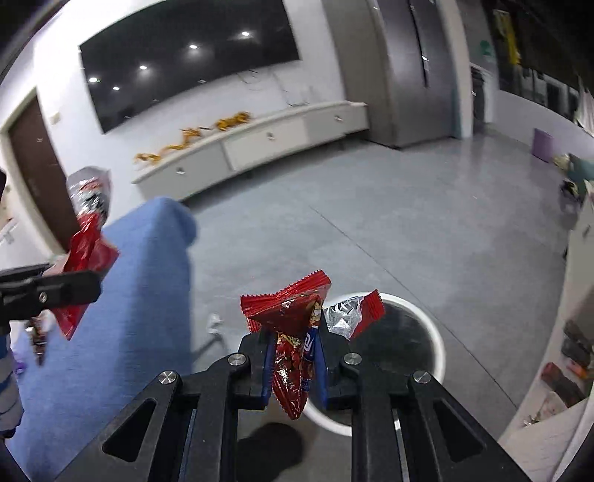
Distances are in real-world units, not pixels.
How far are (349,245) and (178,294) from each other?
707mm

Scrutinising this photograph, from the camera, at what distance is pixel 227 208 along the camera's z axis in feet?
4.386

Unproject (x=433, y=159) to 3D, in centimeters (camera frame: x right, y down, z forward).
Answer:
(103.8, -72.8, 133.9)

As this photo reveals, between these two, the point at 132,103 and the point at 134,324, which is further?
the point at 132,103

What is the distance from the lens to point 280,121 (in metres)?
1.350

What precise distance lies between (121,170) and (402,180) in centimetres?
194.3

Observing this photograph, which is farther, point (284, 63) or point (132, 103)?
point (284, 63)

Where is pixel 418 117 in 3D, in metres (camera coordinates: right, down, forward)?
(1.024, -1.148, 1.389)

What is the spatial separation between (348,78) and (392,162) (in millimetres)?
915

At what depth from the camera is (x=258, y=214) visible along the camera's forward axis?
3.936 feet

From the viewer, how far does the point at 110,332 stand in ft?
0.593

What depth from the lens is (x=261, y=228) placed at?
1.089 m

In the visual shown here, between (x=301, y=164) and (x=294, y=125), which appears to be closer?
(x=294, y=125)

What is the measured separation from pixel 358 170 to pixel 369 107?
27.66 inches

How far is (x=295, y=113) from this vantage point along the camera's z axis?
135.9 centimetres

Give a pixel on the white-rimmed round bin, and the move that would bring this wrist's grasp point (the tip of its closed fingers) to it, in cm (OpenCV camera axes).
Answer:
(427, 326), offset (22.2, 7.8, 19.2)

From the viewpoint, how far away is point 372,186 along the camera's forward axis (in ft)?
3.894

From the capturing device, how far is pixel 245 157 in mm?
1406
